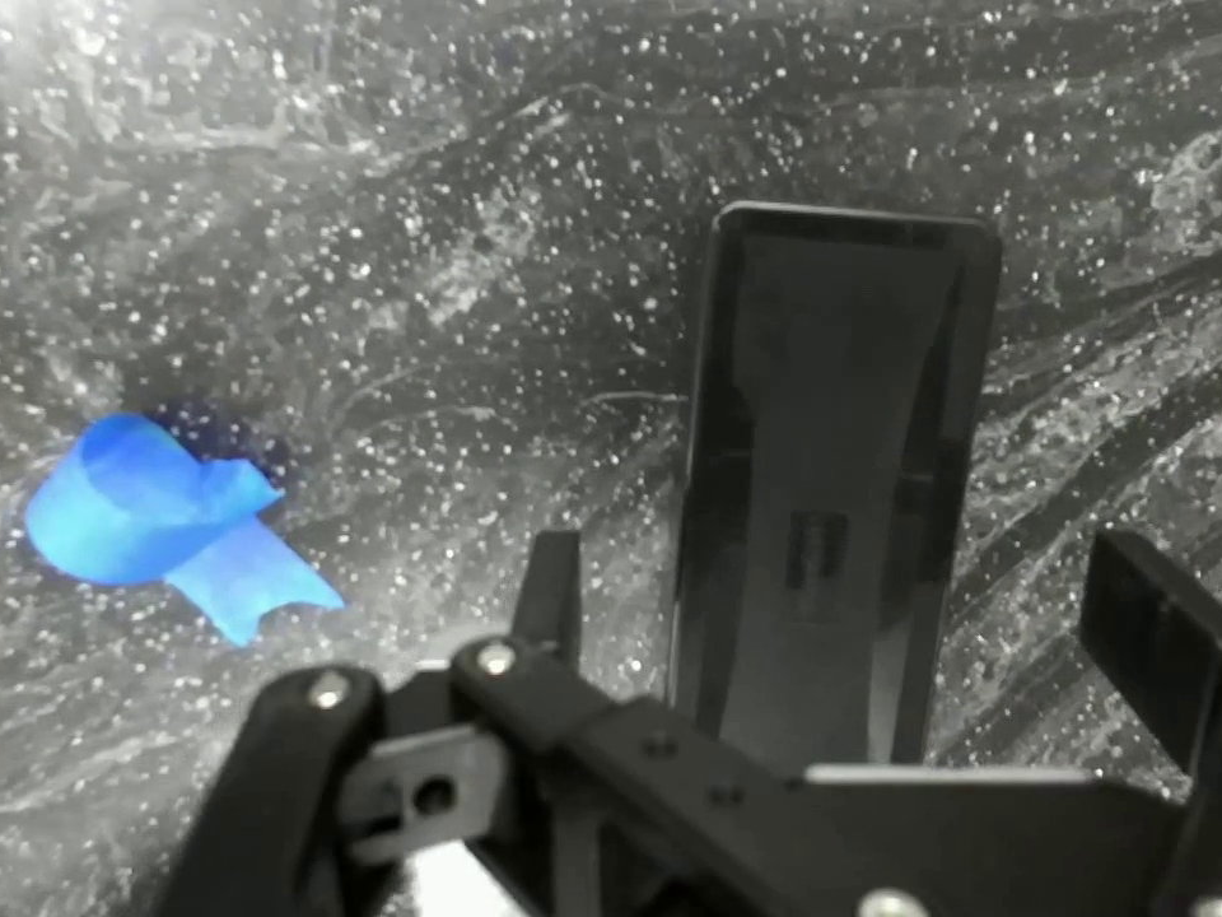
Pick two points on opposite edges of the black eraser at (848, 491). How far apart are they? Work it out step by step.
Real size ≈ 5.5 cm
Opposite edges: (687, 470), (961, 506)
Size in pixels = √((961 - 687)² + (506 - 470)²) = 276 px
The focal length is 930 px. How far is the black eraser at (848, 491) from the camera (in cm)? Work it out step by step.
Depth = focal length × real size / size in pixels = 930 × 5.5 / 276 = 18.5 cm
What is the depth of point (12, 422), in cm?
18.7
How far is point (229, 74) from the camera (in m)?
0.171
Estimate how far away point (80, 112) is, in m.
0.173
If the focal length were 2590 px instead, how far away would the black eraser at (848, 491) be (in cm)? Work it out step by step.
Depth = focal length × real size / size in pixels = 2590 × 5.5 / 276 = 51.6 cm
